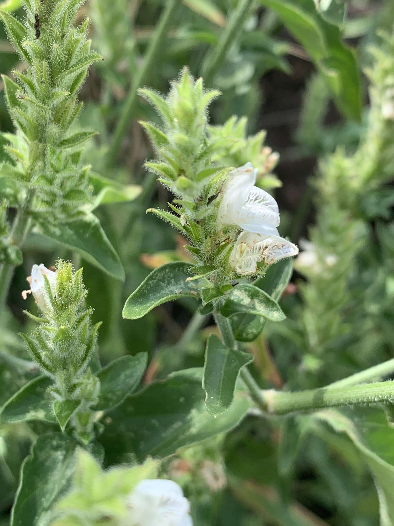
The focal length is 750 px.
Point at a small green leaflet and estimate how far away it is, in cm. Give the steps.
Pixel: (221, 374)
Opposite edges: (216, 416), (225, 345)
Span in pixels = √((225 - 216)² + (416 - 345)²) = 72 px
Real span ≈ 1.6 cm
Depth = focal length · real span / span in pixels = 750 · 1.6 / 72 = 16.7 cm
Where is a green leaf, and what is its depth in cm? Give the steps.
Pixel: (166, 419)
Opposite edges: (100, 440), (245, 394)
Span in pixels = √((245 - 100)² + (440 - 394)²) = 152 px
Real span ≈ 4.0 cm
Depth = focal length · real span / span in pixels = 750 · 4.0 / 152 = 19.7 cm
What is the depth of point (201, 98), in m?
0.160
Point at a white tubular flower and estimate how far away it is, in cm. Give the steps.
Pixel: (247, 203)
Opposite edges: (229, 173), (265, 232)
Span in pixels = √((265 - 229)² + (232 - 173)²) = 69 px
Real span ≈ 1.5 cm
Depth = focal length · real span / span in pixels = 750 · 1.5 / 69 = 16.3 cm
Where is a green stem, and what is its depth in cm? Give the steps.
Pixel: (244, 370)
Opposite edges: (217, 312), (264, 410)
Span in pixels = √((264 - 217)² + (410 - 312)²) = 109 px
Real span ≈ 2.7 cm
Depth = focal length · real span / span in pixels = 750 · 2.7 / 109 = 18.6 cm
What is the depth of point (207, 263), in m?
0.166
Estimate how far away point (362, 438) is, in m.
0.200
